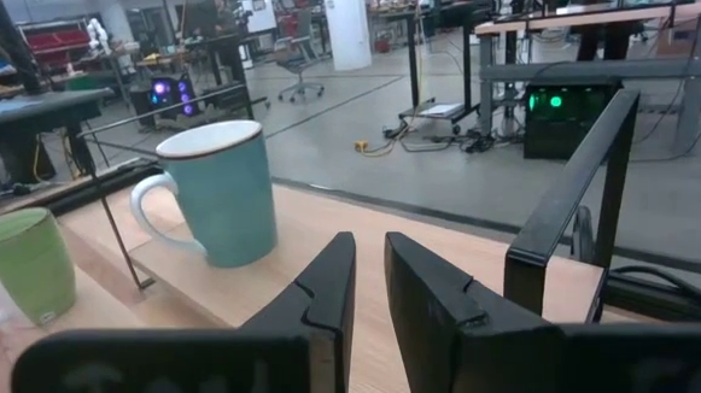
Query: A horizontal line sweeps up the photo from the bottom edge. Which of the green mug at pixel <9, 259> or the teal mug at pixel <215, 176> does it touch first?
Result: the green mug
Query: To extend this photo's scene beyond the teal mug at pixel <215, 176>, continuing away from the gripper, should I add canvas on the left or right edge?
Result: left
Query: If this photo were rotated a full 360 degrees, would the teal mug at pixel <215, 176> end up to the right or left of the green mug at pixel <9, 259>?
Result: right
